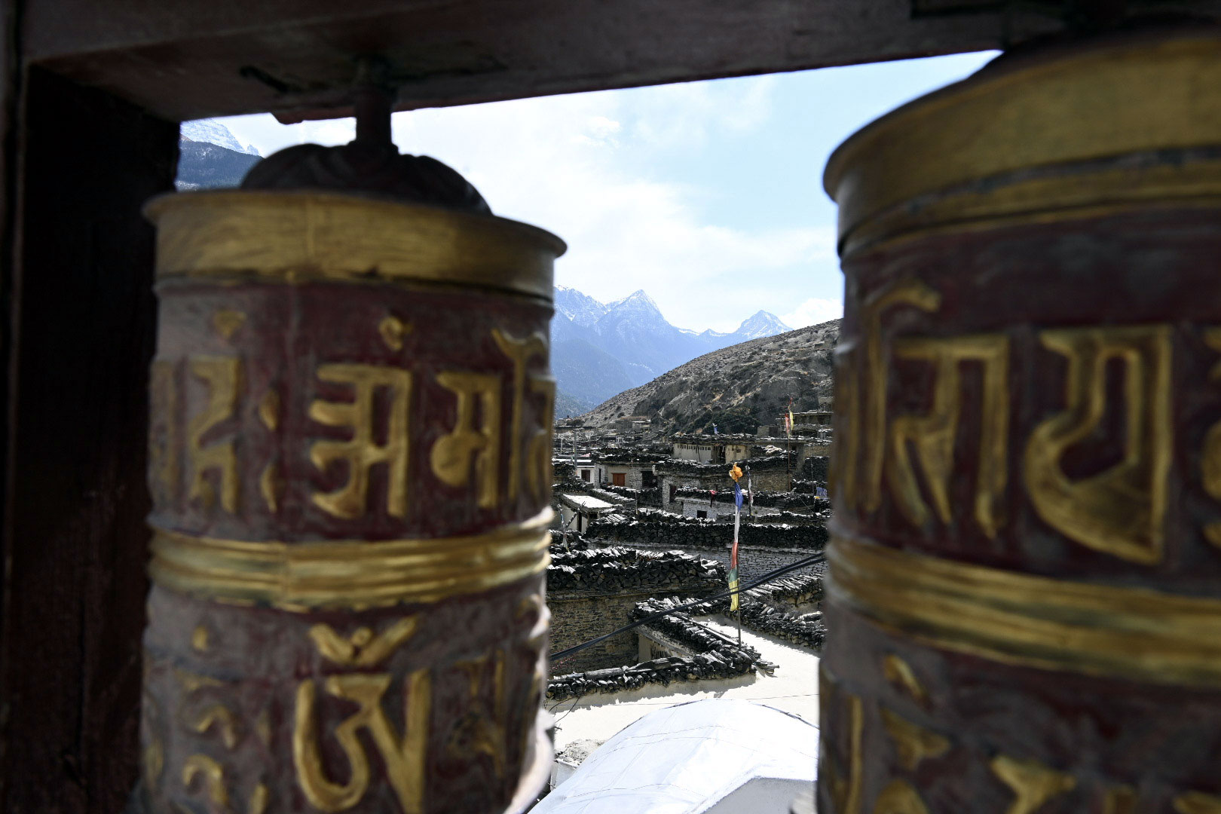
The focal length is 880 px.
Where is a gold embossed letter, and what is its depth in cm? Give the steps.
Pixel: (1146, 443)
Opposite edges: (1102, 551), (1114, 328)
Apparent size = sqrt((1114 - 1102)^2 + (551 - 328)^2) = 223 px
True size: about 9.4 cm
Distance = focal length * true size / apparent size = 880 * 9.4 / 223 = 37.1 cm
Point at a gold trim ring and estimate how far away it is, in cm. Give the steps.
Pixel: (346, 242)
Opposite edges: (144, 212), (562, 252)
Apparent size = sqrt((562 - 144)^2 + (252 - 212)^2) = 420 px
True size: about 19.8 cm
Distance = focal length * true size / apparent size = 880 * 19.8 / 420 = 41.5 cm
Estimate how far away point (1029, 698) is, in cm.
37.6
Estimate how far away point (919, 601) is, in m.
0.383
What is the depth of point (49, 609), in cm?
45.0
